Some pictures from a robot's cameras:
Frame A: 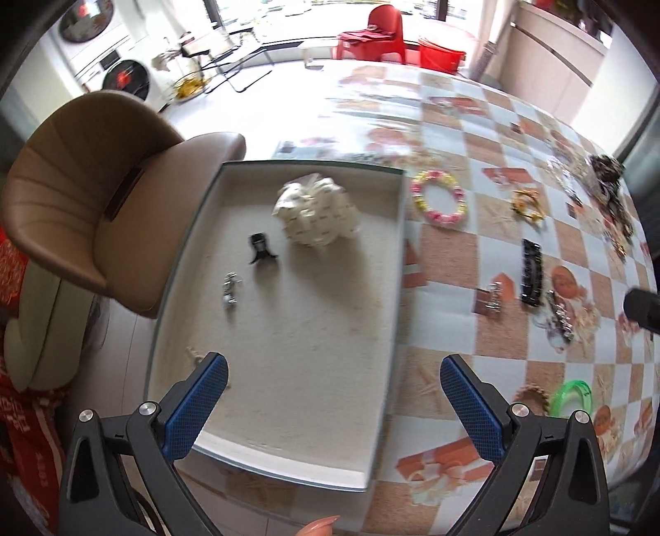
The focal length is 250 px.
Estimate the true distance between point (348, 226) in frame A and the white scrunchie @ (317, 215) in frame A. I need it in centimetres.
Close to 2.8 centimetres.

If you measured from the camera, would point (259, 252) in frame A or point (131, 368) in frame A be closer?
It looks like point (259, 252) in frame A is nearer.

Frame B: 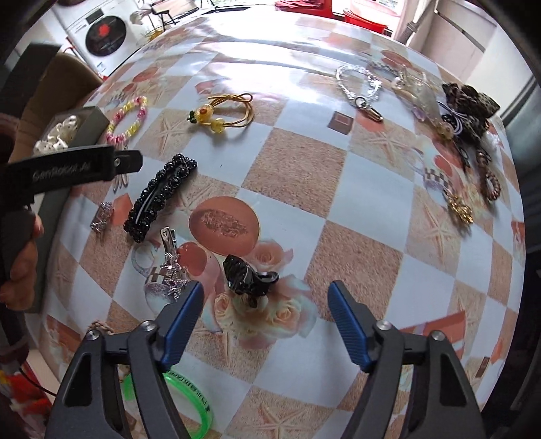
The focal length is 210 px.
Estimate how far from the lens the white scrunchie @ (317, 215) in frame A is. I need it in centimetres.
20.8 centimetres.

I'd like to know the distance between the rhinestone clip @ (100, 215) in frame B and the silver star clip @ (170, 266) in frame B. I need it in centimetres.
Estimated: 10.4 centimetres.

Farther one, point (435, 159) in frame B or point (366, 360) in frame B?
My answer is point (435, 159) in frame B.

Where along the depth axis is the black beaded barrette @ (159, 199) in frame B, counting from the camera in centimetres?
14.4 centimetres, roughly.

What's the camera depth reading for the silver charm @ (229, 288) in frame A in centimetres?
The depth is 23.0 centimetres.

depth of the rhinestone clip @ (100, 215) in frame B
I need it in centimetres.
The rhinestone clip @ (100, 215) in frame B sits about 15.7 centimetres away.

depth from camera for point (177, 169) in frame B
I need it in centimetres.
Maybe 15.4 centimetres.

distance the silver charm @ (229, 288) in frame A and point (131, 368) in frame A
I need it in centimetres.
My estimate is 100.5 centimetres.

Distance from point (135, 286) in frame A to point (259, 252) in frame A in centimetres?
Roughly 36.5 centimetres in a straight line.

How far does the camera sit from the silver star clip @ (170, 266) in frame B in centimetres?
Maybe 13.6 centimetres.

